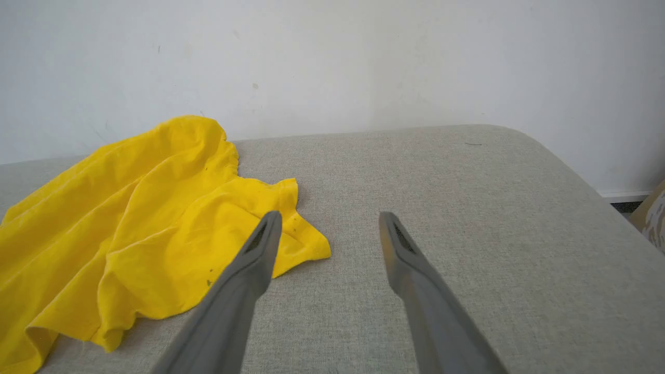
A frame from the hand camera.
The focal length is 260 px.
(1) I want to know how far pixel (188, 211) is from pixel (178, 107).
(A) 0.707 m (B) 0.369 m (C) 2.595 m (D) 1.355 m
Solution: (B)
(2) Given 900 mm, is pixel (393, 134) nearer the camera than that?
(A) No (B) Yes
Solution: (B)
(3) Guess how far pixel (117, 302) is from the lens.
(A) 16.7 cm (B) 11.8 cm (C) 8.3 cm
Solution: (A)
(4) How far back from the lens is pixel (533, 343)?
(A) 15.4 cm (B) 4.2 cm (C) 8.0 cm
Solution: (A)
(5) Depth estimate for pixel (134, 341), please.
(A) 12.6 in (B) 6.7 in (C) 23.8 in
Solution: (B)
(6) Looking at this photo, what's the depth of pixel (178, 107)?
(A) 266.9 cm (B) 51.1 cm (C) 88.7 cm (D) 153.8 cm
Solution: (B)
